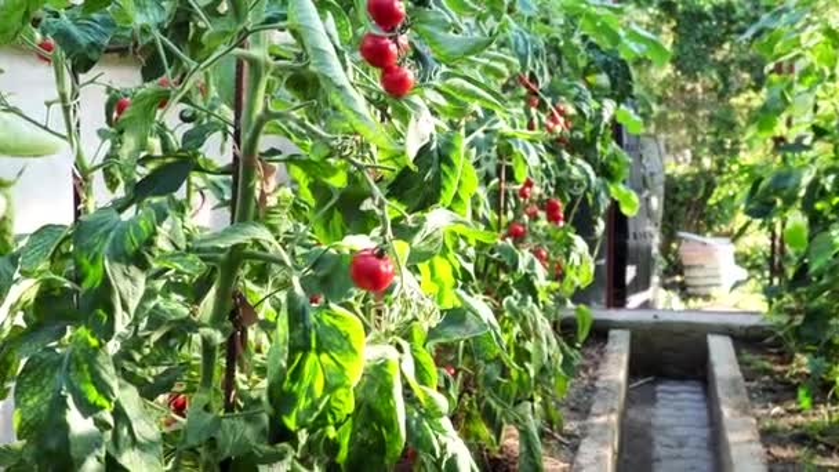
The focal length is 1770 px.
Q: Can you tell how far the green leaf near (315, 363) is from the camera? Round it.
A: ~185 centimeters
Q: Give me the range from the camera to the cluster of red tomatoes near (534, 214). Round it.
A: ~359 centimeters
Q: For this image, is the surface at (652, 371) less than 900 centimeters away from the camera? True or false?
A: true
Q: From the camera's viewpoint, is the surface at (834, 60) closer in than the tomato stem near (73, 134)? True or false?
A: false
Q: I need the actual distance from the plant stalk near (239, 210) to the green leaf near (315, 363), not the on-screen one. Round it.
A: ~23 centimeters
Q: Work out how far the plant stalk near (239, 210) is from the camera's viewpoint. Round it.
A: ~199 centimeters
